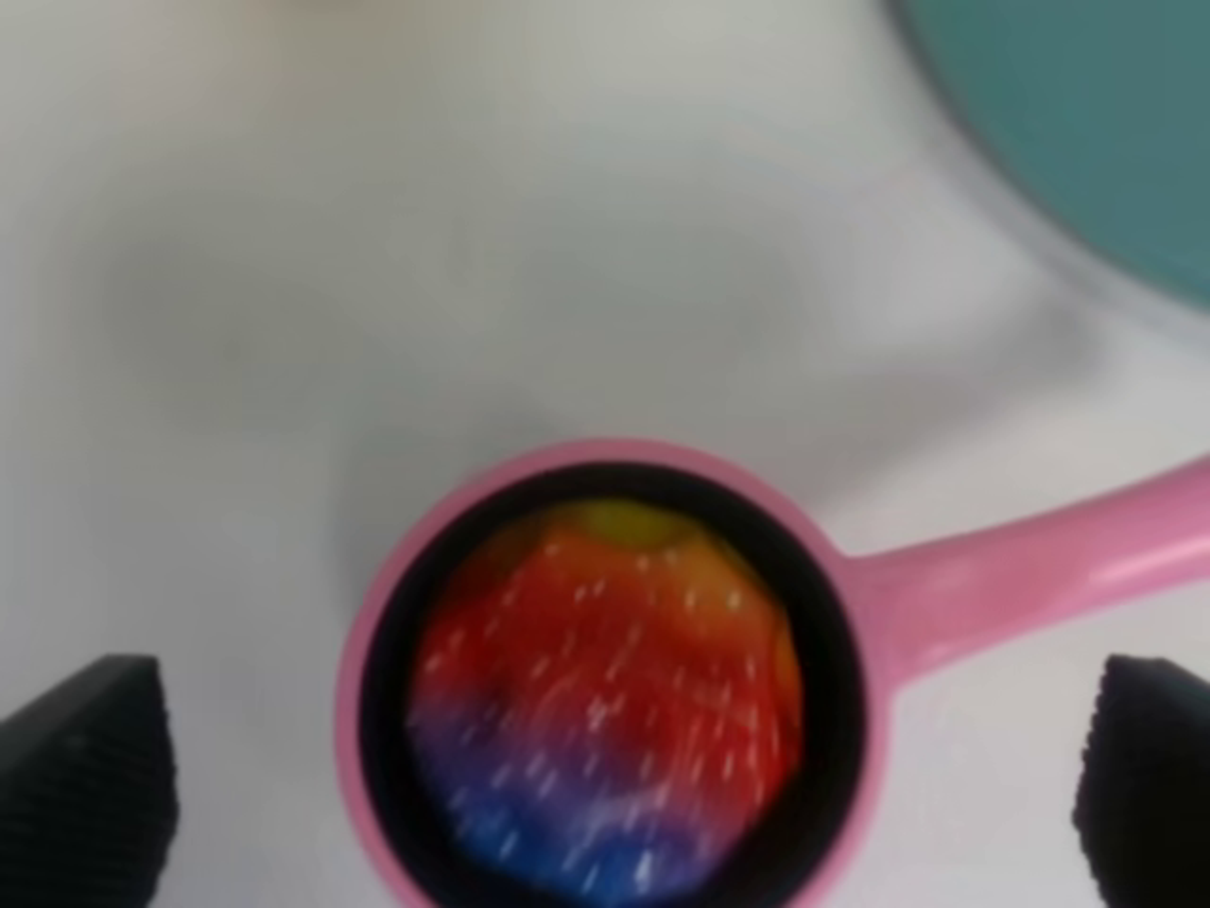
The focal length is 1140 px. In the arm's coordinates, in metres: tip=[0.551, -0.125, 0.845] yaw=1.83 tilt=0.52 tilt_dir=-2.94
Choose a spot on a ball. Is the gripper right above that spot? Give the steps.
Ball: pixel (605, 702)
Going straight down, the gripper lands at: (622, 713)
Gap right in the picture ≈ -0.002 m
Gap up in the picture ≈ 0.001 m
Picture right, in the arm's axes = (cos(yaw), sin(yaw)) = (cos(1.83), sin(1.83)) = (-0.256, 0.967)
Picture up, in the arm's axes = (-sin(yaw), cos(yaw)) = (-0.967, -0.256)
Move = gap right × picture right + gap up × picture up = -0.002 × (-0.256, 0.967) + 0.001 × (-0.967, -0.256) = (0.000, -0.002) m
New position = tip + move = (0.551, -0.125) + (0.000, -0.002) = (0.551, -0.127) m
Length of the move = √(0.000² + (-0.002)²) = 0.002 m
Lined up (within 0.02 m)? 0.002 < 0.02, so yes
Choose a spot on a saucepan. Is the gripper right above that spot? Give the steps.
Saucepan: pixel (1021, 589)
Going straight down, the gripper lands at: (622, 713)
Gap right in the picture ≈ 0.060 m
Gap up in the picture ≈ 0.017 m
Picture right, in the arm's axes = (cos(yaw), sin(yaw)) = (cos(1.83), sin(1.83)) = (-0.256, 0.967)
Picture up, in the arm's axes = (-sin(yaw), cos(yaw)) = (-0.967, -0.256)
Move = gap right × picture right + gap up × picture up = 0.060 × (-0.256, 0.967) + 0.017 × (-0.967, -0.256) = (-0.032, 0.054) m
New position = tip + move = (0.551, -0.125) + (-0.032, 0.054) = (0.519, -0.071) m
Length of the move = √((-0.032)² + 0.054²) = 0.063 m
Lined up (within 0.02 m)? 0.063 ≥ 0.02, so no
